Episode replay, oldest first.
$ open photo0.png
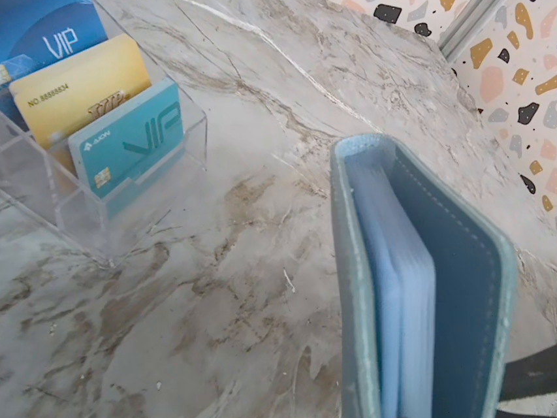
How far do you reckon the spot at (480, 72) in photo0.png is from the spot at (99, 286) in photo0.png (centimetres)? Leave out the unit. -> 74.0
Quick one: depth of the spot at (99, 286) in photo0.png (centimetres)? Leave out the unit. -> 27.9
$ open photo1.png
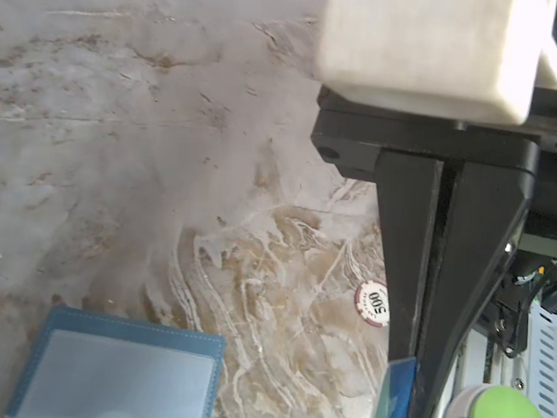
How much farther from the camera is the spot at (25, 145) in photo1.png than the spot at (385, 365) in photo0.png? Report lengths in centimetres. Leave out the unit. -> 29.2
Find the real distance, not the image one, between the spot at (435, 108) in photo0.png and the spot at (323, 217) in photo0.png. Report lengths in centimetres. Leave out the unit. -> 33.5
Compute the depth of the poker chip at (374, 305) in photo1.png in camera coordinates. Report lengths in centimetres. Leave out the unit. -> 37.6
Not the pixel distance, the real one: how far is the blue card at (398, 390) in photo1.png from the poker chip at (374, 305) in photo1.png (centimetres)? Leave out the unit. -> 25.8
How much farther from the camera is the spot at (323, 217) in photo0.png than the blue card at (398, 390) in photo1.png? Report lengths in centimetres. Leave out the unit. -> 26.3
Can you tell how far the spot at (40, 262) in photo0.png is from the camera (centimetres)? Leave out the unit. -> 27.4
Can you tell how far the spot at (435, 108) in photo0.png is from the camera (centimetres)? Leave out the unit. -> 62.0
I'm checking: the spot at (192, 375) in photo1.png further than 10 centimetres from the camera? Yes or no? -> yes
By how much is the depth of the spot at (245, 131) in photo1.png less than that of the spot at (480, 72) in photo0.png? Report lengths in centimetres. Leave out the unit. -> 33.1
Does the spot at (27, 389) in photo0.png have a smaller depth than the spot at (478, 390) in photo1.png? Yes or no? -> yes
